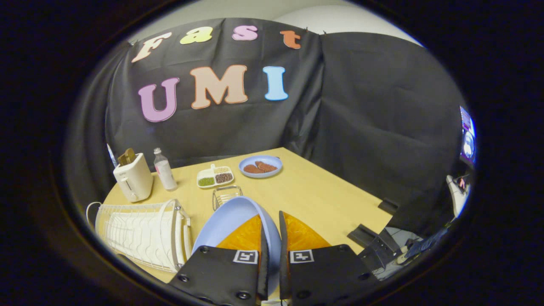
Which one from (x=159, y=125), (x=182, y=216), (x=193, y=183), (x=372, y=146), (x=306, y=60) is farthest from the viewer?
(x=306, y=60)

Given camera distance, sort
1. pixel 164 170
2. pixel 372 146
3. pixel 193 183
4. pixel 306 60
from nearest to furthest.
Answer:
pixel 164 170 → pixel 193 183 → pixel 372 146 → pixel 306 60

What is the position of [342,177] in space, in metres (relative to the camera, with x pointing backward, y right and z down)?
(-0.993, 0.539, 0.166)

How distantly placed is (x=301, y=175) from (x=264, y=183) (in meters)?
0.166

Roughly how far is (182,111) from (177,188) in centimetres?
53.6

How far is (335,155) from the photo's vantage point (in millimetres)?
1026

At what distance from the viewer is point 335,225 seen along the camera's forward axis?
31.9cm

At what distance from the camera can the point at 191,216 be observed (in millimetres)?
341

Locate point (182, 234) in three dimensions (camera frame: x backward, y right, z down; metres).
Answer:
(-0.258, -0.250, 0.238)

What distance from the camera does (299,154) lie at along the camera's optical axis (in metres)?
1.060

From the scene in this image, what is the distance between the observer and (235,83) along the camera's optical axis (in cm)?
74.9

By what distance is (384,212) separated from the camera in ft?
1.052

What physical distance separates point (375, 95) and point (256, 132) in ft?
2.870

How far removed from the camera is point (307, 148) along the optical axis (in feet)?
3.641

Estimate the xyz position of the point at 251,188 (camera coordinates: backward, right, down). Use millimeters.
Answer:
(-501, -85, 127)

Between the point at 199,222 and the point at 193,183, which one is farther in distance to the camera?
the point at 193,183

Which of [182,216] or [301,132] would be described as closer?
[182,216]

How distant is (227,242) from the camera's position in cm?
8.0

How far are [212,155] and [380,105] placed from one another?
116.8cm

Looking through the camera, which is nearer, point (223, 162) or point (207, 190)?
point (207, 190)

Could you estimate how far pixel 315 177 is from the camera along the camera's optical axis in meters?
0.571

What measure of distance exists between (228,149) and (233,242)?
0.850m

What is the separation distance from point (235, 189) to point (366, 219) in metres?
0.463
